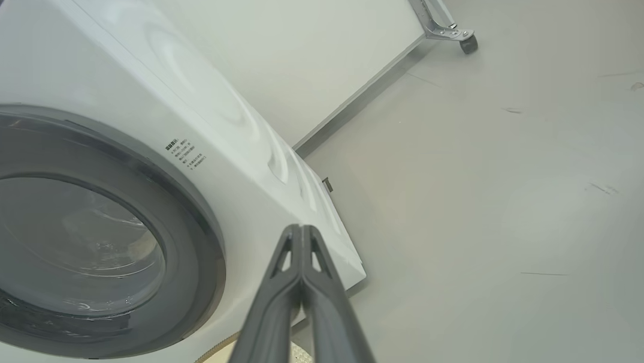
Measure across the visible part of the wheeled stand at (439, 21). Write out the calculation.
True size ≈ 9.3 cm
Opposite edges: (426, 34), (449, 13)
Size in pixels = √((449 - 426)² + (34 - 13)²) = 31 px
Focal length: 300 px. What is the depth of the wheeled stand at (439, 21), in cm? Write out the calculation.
Depth = focal length × true size / size in pixels = 300 × 9.3 / 31 = 90.0 cm
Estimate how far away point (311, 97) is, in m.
0.933
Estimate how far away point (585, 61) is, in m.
0.531
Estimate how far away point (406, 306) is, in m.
0.496
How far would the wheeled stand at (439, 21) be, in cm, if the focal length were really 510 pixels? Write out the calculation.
Depth = focal length × true size / size in pixels = 510 × 9.3 / 31 = 153.0 cm
